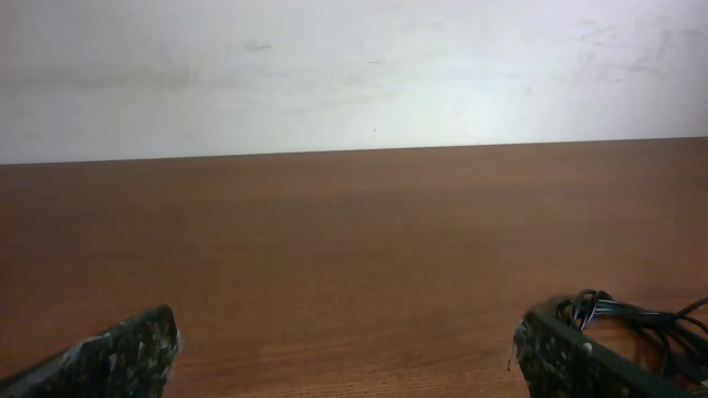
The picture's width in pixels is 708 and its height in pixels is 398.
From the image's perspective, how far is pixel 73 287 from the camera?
0.34 meters

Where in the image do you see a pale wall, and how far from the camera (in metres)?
(354,66), 0.567 metres

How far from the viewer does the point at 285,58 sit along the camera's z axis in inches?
21.54

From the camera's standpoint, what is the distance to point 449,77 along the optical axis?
1.954 ft

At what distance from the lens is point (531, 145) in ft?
2.18

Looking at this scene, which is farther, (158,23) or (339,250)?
(158,23)

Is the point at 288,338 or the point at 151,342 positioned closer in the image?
the point at 151,342

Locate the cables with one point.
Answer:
(636, 322)

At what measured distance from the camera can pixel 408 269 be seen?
369mm

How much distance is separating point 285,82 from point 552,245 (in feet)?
1.44

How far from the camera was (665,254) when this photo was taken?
0.39m

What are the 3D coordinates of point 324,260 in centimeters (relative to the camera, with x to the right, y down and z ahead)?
(-3.2, 6.4, 37.9)

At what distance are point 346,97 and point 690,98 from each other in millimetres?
656

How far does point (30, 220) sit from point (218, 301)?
0.30m

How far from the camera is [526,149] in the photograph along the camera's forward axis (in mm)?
649

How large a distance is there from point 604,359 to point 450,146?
614 millimetres

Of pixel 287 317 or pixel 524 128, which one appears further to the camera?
pixel 524 128

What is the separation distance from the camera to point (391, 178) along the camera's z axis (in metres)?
0.54

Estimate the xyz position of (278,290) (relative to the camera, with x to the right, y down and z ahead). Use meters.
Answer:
(-0.073, 0.086, 0.341)
